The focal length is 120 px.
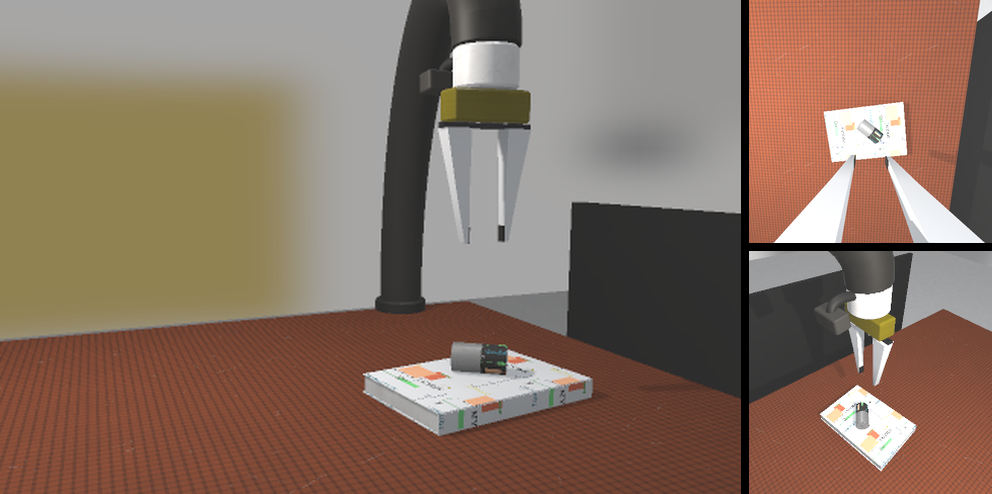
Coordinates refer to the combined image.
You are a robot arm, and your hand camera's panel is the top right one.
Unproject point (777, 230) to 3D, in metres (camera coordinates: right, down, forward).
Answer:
(-0.319, 0.372, 0.372)

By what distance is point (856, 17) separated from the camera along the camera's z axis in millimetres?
301

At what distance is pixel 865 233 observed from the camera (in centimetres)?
38.9

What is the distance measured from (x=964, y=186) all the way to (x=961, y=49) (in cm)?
65.3

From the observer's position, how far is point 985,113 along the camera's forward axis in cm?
56.2

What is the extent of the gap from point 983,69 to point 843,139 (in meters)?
0.68

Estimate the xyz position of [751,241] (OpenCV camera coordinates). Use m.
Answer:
(-0.421, 0.422, 0.372)

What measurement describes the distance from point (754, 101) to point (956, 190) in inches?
39.00

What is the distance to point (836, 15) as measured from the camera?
29.7cm

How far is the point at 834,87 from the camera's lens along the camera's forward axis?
32.0cm

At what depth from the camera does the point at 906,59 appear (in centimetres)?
32.2

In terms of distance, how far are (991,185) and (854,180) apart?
55.8 cm

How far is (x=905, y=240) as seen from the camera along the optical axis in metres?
0.40

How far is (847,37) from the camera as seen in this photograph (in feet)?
1.00
